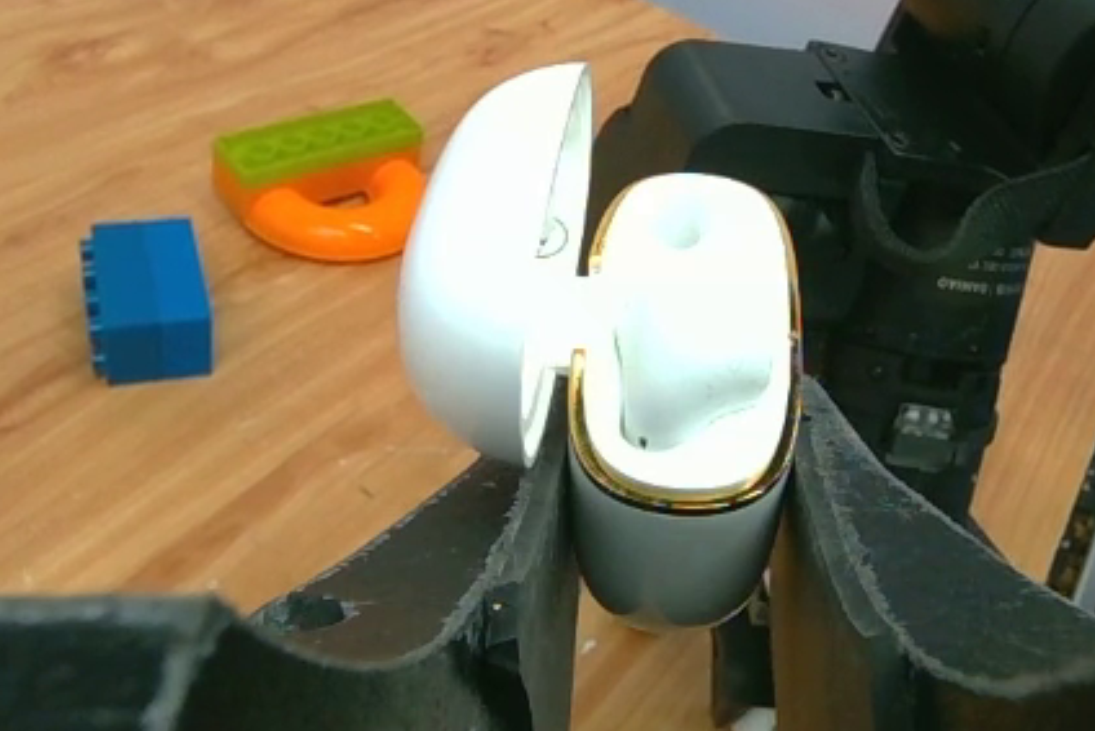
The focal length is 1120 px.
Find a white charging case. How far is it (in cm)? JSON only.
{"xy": [670, 326], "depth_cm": 10.6}
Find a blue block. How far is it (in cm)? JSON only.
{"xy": [145, 288], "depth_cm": 43.1}
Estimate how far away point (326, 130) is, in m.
0.543
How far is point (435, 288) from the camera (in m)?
0.096
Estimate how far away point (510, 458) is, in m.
0.101
